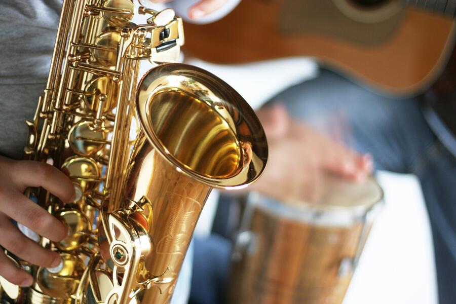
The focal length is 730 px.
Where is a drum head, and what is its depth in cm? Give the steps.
Position in the image: (328, 203)
Edge pixels: (250, 202), (382, 197)
Span in the image = √((382 − 250)² + (202 − 197)²) = 132 px
Actual span ≈ 18.5 cm
Depth = focal length × actual span / span in the image = 730 × 18.5 / 132 = 102.3 cm
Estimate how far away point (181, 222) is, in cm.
62.6
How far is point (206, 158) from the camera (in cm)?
65.4
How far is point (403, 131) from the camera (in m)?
1.49
